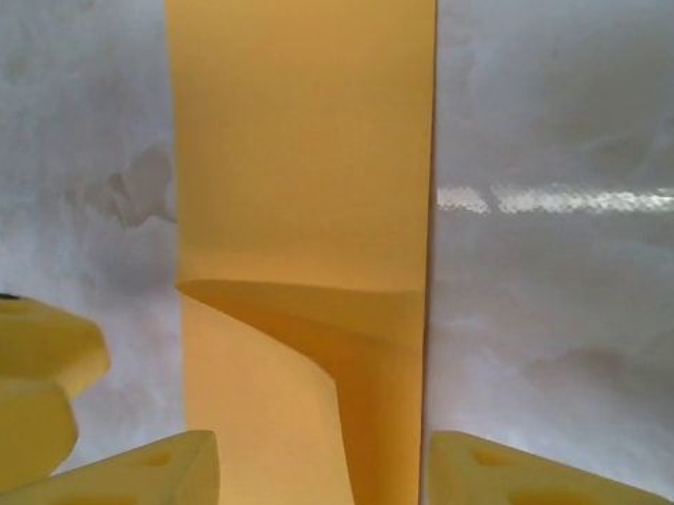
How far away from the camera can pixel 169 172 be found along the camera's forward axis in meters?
0.18

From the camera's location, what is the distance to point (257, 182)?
0.521 ft

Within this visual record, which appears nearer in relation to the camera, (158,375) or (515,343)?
(515,343)

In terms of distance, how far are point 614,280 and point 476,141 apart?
0.129 feet

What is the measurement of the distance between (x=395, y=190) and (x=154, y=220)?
0.10 meters

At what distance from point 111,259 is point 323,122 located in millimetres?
115

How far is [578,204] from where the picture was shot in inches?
4.25

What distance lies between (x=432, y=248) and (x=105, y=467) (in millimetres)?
82

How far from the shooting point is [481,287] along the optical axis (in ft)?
0.40

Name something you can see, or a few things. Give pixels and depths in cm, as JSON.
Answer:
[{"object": "sheet", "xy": [306, 160], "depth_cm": 14.7}]

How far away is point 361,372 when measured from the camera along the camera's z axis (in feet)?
0.47

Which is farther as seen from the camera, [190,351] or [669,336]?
[190,351]

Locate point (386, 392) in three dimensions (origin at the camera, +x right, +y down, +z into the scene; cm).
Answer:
(1.2, 3.5, 13.9)

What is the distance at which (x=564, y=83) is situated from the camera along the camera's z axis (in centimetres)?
10.8

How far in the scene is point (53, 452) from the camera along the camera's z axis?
118mm

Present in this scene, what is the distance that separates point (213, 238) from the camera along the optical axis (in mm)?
173

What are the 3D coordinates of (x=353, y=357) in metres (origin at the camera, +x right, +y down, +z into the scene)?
(0.004, 0.027, 0.144)
